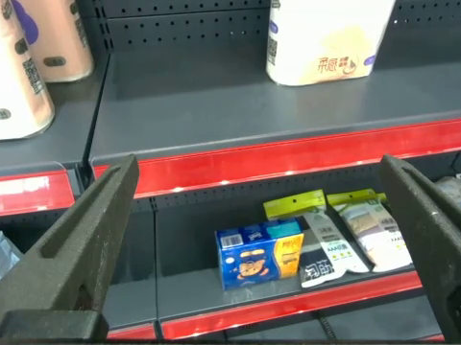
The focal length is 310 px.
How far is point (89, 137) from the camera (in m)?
0.370
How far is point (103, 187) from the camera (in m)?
0.106
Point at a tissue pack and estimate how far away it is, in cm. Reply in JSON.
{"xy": [326, 38], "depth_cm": 39.9}
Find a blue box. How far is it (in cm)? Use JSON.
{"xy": [259, 256], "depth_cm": 59.9}
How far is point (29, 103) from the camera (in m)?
0.348
